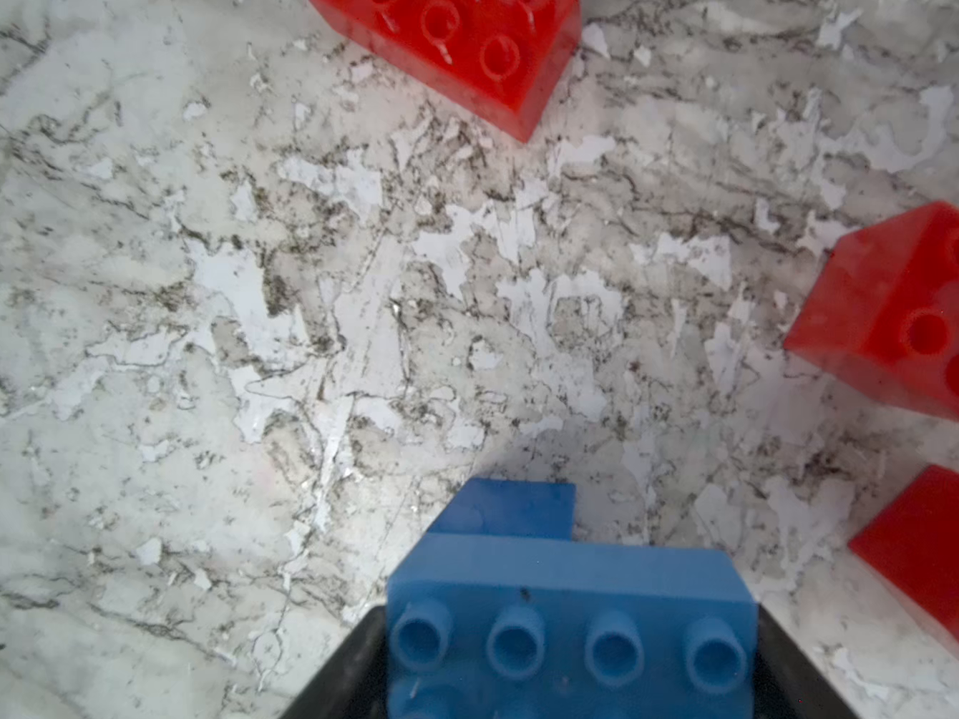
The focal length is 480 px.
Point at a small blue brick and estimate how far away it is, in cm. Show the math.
Pixel: (575, 654)
Edge pixels: (389, 648), (750, 674)
Apparent size = √((750 - 389)² + (674 - 648)²) = 362 px
Actual size ≈ 4.9 cm
Depth = focal length · actual size / apparent size = 480 · 4.9 / 362 = 6.5 cm
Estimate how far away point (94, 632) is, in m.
0.152
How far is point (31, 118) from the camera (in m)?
0.145
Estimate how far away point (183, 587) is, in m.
0.149
